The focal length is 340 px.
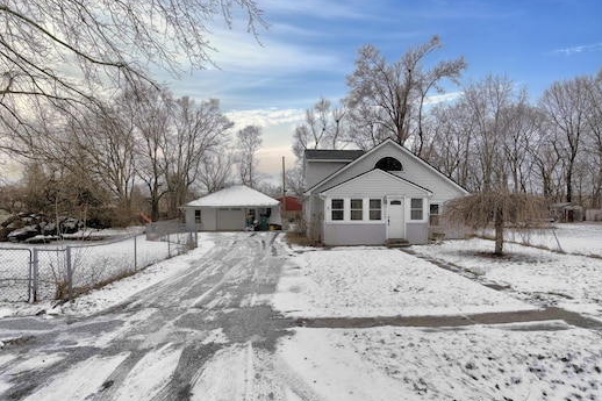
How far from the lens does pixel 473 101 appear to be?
37345mm

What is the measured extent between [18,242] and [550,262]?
933 inches

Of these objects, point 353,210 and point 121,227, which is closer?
point 353,210

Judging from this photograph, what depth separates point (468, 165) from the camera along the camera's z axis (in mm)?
43942

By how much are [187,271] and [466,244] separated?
13.0 metres

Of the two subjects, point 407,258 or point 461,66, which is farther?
point 461,66

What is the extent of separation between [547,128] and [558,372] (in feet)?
153

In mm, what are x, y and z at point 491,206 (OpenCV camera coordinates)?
(6384, 211, 11344)

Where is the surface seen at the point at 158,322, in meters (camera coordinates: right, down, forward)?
(-2.31, 1.99, 5.50)

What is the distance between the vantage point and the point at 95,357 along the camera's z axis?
13.6 ft

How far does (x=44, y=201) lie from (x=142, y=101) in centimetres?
1595

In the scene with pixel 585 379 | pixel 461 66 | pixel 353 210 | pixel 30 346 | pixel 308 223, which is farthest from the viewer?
pixel 461 66

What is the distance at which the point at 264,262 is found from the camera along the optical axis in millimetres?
12105

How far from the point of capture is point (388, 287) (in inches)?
302

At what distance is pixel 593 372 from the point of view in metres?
3.77

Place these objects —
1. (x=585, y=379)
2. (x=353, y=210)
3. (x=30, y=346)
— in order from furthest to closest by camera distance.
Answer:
(x=353, y=210), (x=30, y=346), (x=585, y=379)

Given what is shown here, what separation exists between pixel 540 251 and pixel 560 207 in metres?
33.0

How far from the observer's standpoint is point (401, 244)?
53.2 feet

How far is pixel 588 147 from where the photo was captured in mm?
38936

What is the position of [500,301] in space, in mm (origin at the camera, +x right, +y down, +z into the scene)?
(3888, 1977, 6497)

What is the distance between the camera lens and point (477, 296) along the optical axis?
268 inches

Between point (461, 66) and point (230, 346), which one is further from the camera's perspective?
point (461, 66)

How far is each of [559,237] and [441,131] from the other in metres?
22.1
